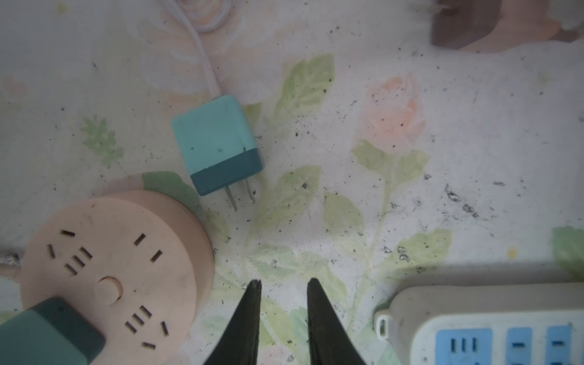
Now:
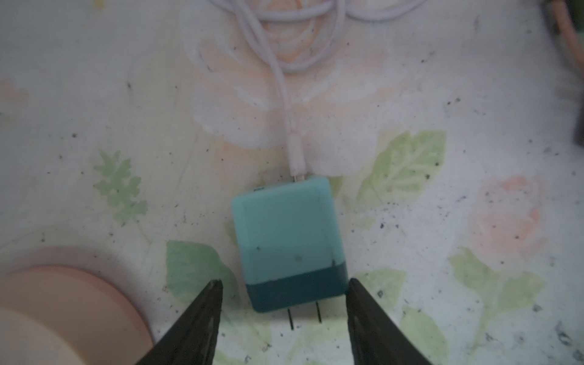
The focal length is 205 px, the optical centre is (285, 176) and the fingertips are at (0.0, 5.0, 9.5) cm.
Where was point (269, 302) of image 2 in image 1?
[206, 185]
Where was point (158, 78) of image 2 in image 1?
[114, 55]
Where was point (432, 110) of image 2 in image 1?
[320, 39]
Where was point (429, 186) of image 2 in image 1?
[327, 98]
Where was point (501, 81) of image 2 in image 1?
[369, 7]
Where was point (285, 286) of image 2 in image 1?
[216, 171]
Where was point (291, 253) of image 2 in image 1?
[214, 148]
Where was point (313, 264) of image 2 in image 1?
[231, 153]
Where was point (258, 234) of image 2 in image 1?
[190, 139]
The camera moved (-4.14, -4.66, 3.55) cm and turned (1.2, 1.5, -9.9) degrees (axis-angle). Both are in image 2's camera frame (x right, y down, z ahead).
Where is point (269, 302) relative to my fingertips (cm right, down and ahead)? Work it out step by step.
Same point in image 1: (206, 185)
Lens distortion: small
Without the rotation = (206, 185) rotated by (-1.2, -1.5, 9.9) degrees = (199, 175)
Shift in y = 175 − 302 = -127 px
Pixels from centre = 175 − 176 = -1 px
Depth = (focal length × move down − pixels from centre × move ahead) / shift = (205 × (-4.66) − (-1) × 3.55) / (-127) = (-955.3 − (-3.55)) / (-127) = -951.75 / (-127) = 7.5 cm
Right of the camera ≈ -0.6 cm
Down from the camera ≈ 4.3 cm
Offset = (right, down, depth) − fingertips = (-0.6, 4.3, 7.5) − (0.0, 5.0, 9.5) = (-0.6, -0.7, -2.0) cm
Is that point where the fingertips would close? maybe
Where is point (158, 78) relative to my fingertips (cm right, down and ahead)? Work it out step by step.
Same point in image 1: (114, 55)
Lens distortion: small, but non-square pixels can throw off triangulation
Depth ≈ 10.0 cm
Right of the camera ≈ -6.2 cm
Down from the camera ≈ -4.5 cm
Offset = (right, down, depth) − fingertips = (-6.2, -4.5, 10.0) − (0.0, 5.0, 9.5) = (-6.2, -9.5, 0.5) cm
Is that point where the fingertips would close? no
